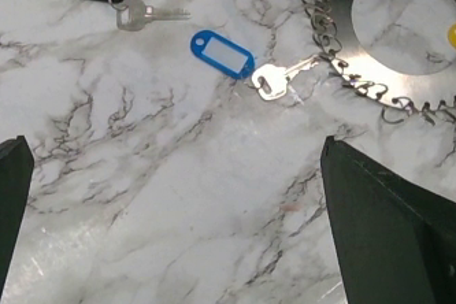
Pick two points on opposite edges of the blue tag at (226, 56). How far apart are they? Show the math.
Actual span ≈ 4.8 cm
Edge pixels: (194, 38), (252, 71)
Span in pixels = √((252 − 194)² + (71 − 38)²) = 67 px
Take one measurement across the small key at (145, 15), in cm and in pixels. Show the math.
Actual span ≈ 5.2 cm
Edge pixels: (117, 15), (189, 15)
Span in pixels = 189 − 117 = 72 px
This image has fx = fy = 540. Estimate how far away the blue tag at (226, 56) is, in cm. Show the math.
Distance = focal length × actual span / span in pixels = 540 × 4.8 / 67 = 38.7 cm
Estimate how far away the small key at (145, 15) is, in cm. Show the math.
Distance = focal length × actual span / span in pixels = 540 × 5.2 / 72 = 39.0 cm
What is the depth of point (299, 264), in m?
0.336
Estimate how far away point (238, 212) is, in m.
0.345
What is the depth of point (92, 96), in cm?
36.6
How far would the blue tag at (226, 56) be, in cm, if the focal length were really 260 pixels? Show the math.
Distance = focal length × actual span / span in pixels = 260 × 4.8 / 67 = 18.6 cm
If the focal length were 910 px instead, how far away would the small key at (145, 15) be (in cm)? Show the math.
Distance = focal length × actual span / span in pixels = 910 × 5.2 / 72 = 65.7 cm
